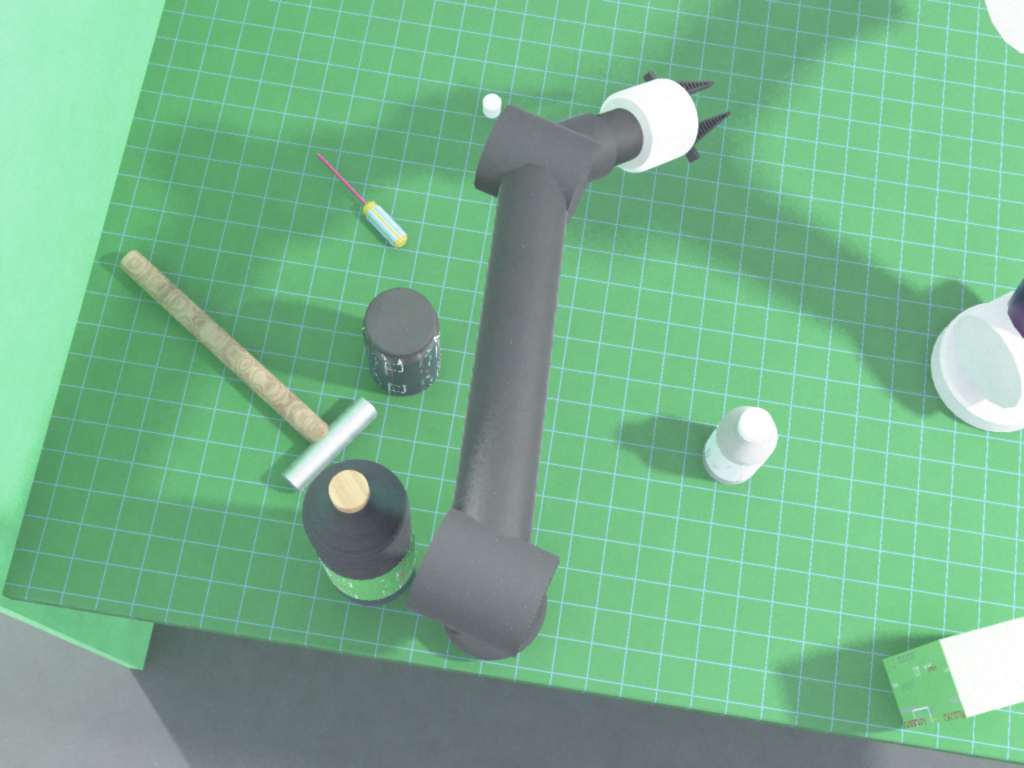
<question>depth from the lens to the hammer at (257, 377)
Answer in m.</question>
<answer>1.34 m</answer>
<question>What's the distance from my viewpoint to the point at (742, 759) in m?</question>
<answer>1.88 m</answer>
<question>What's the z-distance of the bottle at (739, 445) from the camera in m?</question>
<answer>1.26 m</answer>
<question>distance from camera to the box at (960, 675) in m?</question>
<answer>1.14 m</answer>
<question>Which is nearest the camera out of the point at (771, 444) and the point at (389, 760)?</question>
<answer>The point at (771, 444)</answer>
